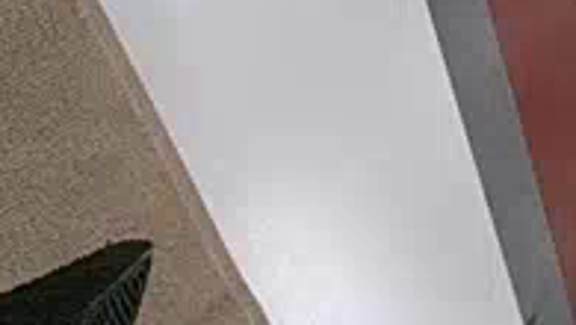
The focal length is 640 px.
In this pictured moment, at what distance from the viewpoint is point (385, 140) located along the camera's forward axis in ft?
1.269

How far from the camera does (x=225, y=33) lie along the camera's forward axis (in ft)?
1.008

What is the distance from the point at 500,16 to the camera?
2.133 m

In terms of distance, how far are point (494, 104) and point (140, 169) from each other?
195.6 centimetres

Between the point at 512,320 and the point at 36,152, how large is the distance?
1.237 ft

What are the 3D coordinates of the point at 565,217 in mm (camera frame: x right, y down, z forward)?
(1113, 227, 2463)

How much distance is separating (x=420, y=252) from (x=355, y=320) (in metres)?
0.069

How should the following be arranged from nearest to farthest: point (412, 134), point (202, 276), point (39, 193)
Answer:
point (39, 193), point (202, 276), point (412, 134)

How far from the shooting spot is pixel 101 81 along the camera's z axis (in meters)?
0.268

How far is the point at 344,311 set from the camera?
361 millimetres

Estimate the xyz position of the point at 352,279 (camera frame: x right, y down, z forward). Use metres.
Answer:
(0.038, 0.065, 0.367)

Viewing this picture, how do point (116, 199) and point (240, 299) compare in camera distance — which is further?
point (240, 299)

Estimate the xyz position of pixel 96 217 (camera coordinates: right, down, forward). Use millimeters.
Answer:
(-72, 20, 267)

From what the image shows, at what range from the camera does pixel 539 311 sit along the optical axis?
2287 mm

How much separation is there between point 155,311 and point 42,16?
12.5 centimetres

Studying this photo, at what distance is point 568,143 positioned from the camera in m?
2.503

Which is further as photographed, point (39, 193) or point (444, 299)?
point (444, 299)

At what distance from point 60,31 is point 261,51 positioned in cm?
9.8

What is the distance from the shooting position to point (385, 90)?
388 millimetres

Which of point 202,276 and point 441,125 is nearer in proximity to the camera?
point 202,276

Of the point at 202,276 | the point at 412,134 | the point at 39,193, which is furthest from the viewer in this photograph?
the point at 412,134

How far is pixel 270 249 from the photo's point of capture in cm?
32.6

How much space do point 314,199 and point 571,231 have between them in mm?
2459
